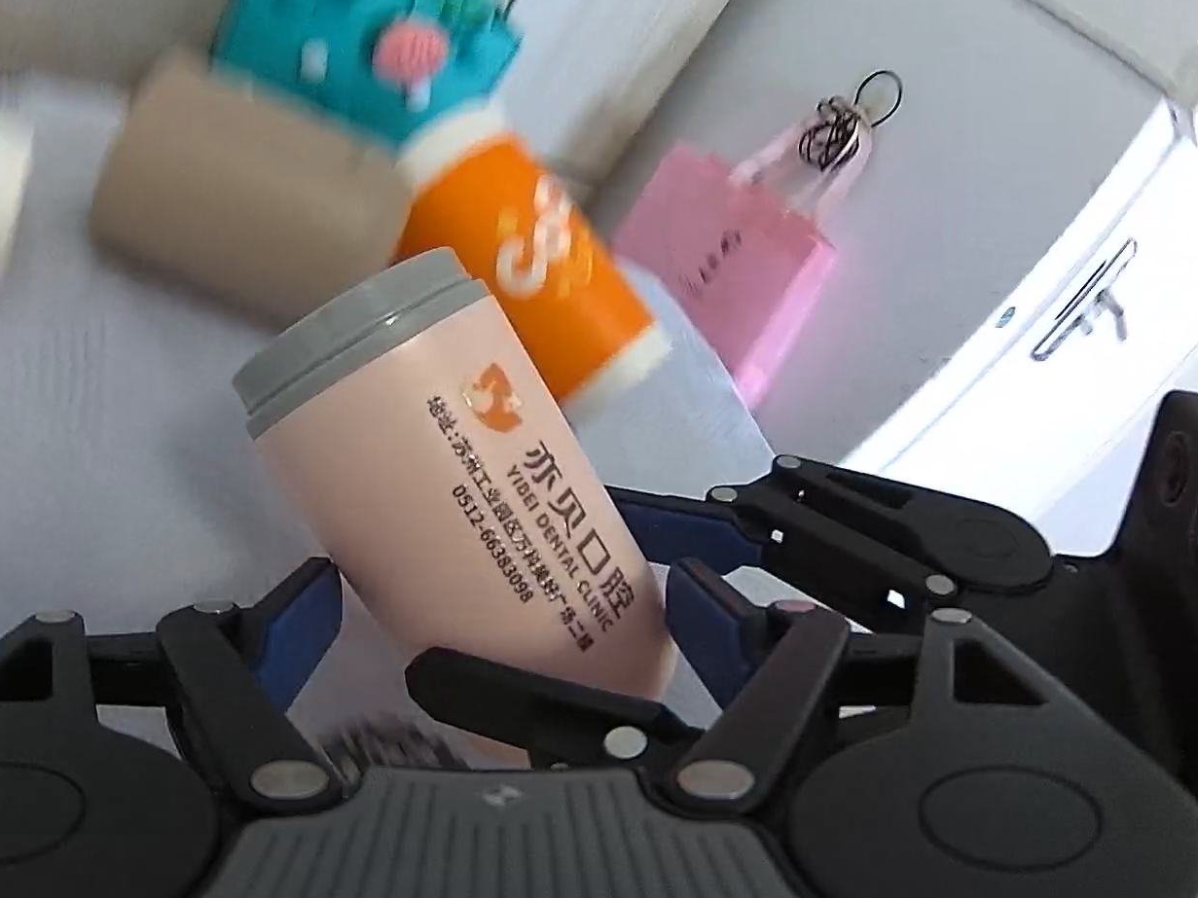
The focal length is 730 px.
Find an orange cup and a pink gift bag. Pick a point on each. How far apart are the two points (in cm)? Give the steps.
Orange cup: at (486, 201), depth ≈ 28.8 cm
Pink gift bag: at (734, 240), depth ≈ 91.9 cm
Offset in the image plane ≈ 34.5 cm
Depth offset = 91.9 − 28.8 = 63.1 cm
Total distance = √(offset in the image plane² + depth offset²) = √(34.5² + 63.1²) = 71.9 cm
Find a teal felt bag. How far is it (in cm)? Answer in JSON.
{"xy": [388, 43], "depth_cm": 64.0}
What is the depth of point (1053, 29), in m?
0.599
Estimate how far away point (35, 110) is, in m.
0.268
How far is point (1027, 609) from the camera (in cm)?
13.2
